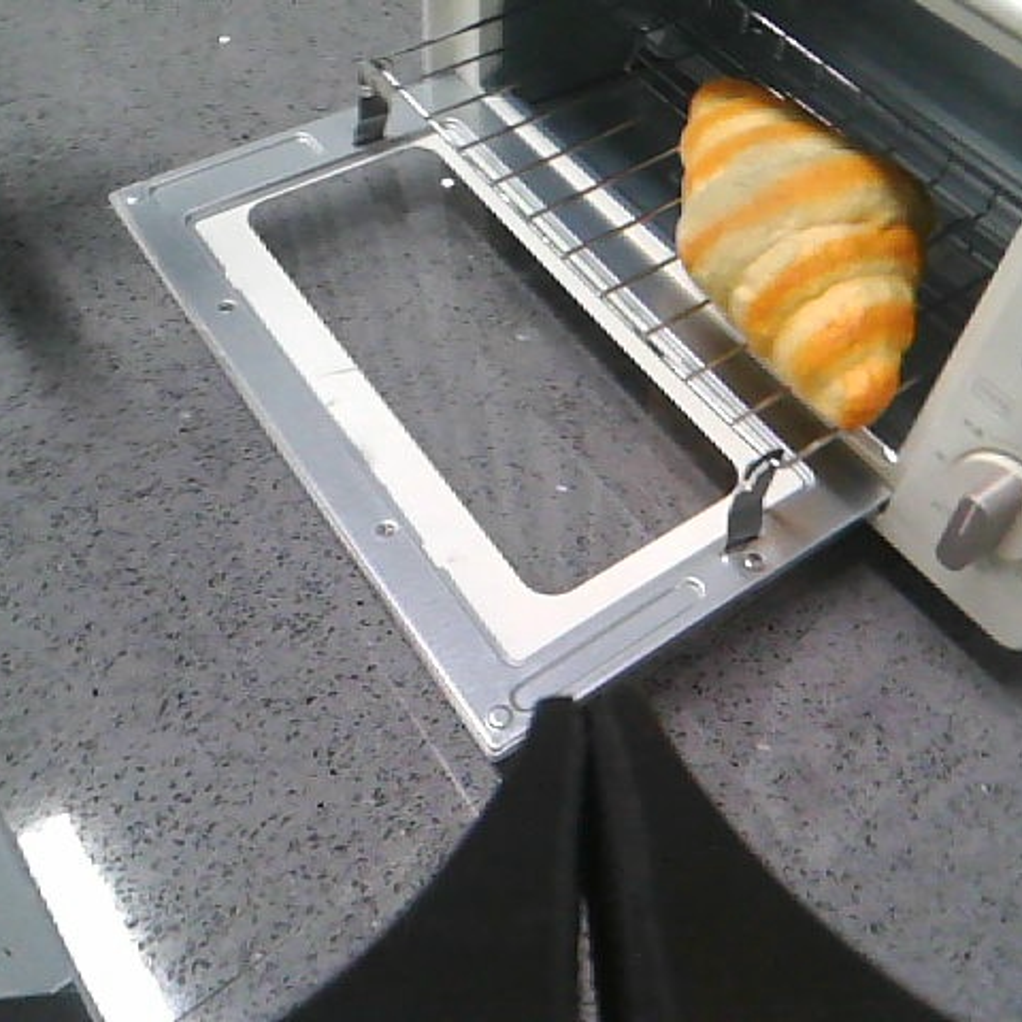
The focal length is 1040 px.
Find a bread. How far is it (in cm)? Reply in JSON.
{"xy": [799, 235], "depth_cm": 32.2}
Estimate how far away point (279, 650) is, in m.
0.349
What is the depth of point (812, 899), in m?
0.319
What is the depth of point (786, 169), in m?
0.330
